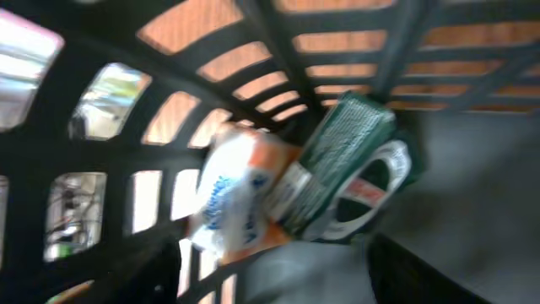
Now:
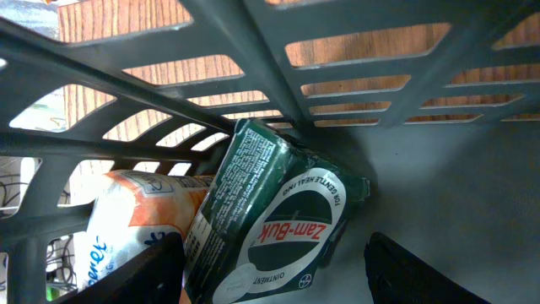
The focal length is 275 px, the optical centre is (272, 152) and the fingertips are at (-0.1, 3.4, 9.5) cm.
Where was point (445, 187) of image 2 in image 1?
[498, 177]
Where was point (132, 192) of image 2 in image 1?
[251, 137]
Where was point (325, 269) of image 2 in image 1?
[367, 235]
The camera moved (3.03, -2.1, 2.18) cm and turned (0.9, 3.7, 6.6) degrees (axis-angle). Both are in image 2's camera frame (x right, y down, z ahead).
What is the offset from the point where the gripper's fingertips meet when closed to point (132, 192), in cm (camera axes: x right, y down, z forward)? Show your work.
Match in image 1: (251, 137)
Lens distortion: small
With the camera's turn undone = (251, 137) rotated by (-0.9, -3.7, -6.6) degrees = (232, 145)
Parallax in x = 232 - 132 = 100 px
Pixels from centre = 232 - 272 = -40 px
Depth = (focal length * move right - pixels from centre * move ahead) / parallax = (275 * 3.03 - (-40) * 2.18) / 100 = (833.25 - (-87.2)) / 100 = 920.45 / 100 = 9.2 cm
Right of the camera = (x - centre x) * depth / focal length = (132 - 272) * 9.2 / 275 = -4.7 cm
Down from the camera = (y - centre y) * depth / focal length = (192 - 152) * 9.2 / 275 = 1.3 cm
From the fingertips = (right, down, depth) - fingertips = (-4.7, 1.3, 9.2) - (-0.1, 3.4, 9.5) = (-4.6, -2.1, -0.3) cm
Between the fingers? no
